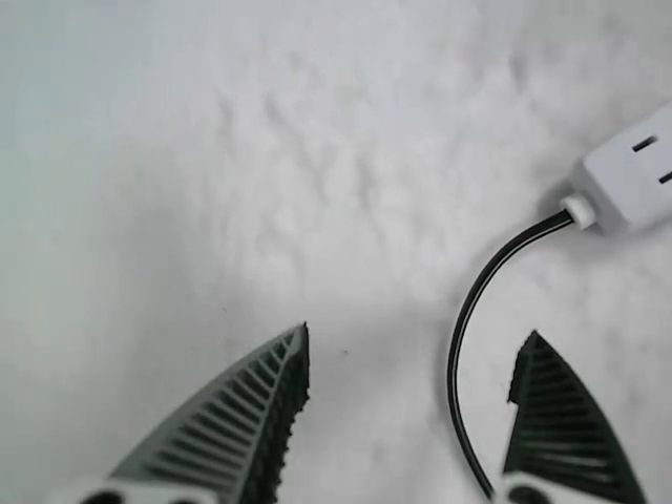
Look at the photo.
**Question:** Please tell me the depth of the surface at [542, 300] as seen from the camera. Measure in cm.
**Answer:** 14.0 cm

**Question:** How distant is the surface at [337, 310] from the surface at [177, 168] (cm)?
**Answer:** 7.9 cm

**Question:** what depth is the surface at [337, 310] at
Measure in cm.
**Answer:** 15.3 cm

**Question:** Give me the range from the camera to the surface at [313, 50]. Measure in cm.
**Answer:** 17.1 cm

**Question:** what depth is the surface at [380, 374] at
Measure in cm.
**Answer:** 14.7 cm

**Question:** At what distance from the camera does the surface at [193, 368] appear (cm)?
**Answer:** 16.1 cm

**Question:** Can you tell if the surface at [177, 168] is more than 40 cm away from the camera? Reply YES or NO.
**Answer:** NO

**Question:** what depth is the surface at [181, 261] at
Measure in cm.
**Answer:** 16.8 cm

